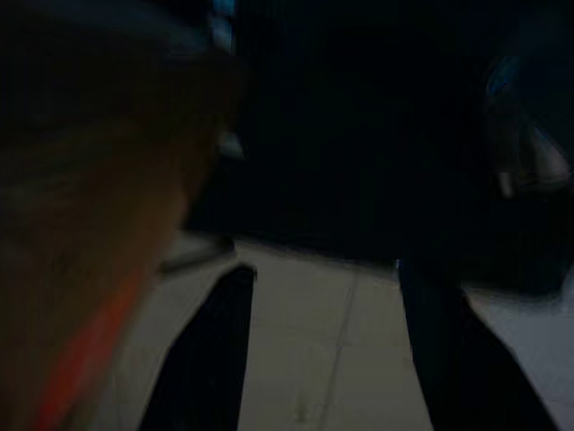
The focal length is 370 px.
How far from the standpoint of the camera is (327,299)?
85.5 centimetres

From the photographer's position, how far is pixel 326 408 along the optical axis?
0.970 metres

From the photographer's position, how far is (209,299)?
8.4 centimetres

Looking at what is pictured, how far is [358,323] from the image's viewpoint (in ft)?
2.832

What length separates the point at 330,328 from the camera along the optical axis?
0.880 meters
